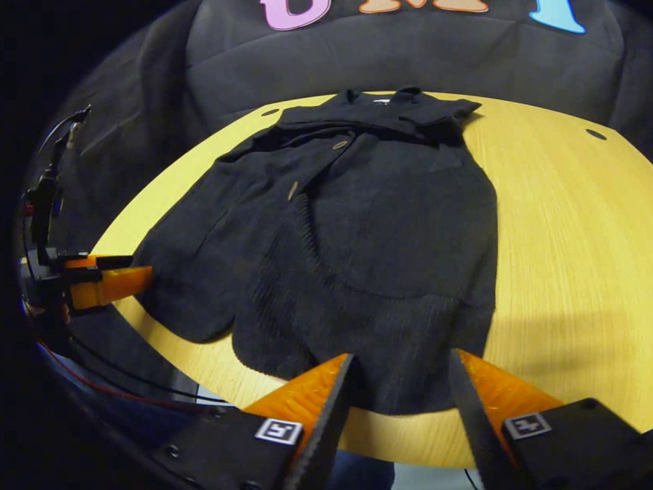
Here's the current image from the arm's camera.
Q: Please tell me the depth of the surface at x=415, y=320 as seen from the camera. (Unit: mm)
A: 131mm
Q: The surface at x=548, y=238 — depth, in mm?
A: 148mm
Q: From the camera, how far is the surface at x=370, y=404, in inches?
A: 4.3in
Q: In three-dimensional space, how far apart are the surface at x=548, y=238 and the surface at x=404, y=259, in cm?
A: 11.9cm
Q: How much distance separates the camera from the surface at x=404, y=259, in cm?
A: 16.6cm
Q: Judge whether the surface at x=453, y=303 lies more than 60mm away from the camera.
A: yep
